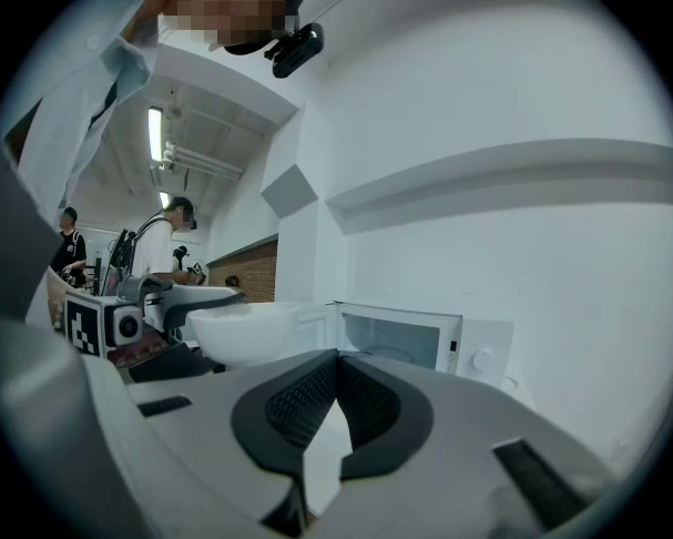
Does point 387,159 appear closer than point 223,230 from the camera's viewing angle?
Yes

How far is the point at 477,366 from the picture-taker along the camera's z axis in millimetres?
221

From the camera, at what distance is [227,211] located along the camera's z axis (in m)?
2.518

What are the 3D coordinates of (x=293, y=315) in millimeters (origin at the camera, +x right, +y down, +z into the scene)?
(-35, 37, 131)

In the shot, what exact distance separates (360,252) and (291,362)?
0.749 meters

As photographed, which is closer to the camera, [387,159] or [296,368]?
[296,368]

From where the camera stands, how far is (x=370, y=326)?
654mm

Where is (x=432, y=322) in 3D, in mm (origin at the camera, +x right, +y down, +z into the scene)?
(204, 112, 318)

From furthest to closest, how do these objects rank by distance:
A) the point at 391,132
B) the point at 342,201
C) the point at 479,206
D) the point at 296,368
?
the point at 342,201 → the point at 391,132 → the point at 479,206 → the point at 296,368

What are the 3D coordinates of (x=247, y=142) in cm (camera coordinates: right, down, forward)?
(-133.6, -191.0, 198.9)

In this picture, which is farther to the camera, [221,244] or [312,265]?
[221,244]

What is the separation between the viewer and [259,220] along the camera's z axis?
143.8cm

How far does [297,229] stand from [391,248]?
0.496 meters

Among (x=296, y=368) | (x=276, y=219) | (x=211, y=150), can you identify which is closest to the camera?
(x=296, y=368)

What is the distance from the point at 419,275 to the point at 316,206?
558 millimetres

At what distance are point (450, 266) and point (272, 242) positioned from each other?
1.439 metres

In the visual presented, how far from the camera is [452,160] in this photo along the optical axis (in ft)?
1.393

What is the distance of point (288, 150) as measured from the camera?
0.751 metres

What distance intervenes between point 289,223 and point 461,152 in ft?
2.842

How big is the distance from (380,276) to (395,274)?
69 millimetres

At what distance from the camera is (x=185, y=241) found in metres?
3.566

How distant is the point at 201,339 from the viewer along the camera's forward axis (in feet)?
0.323

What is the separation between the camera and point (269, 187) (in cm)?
86.2
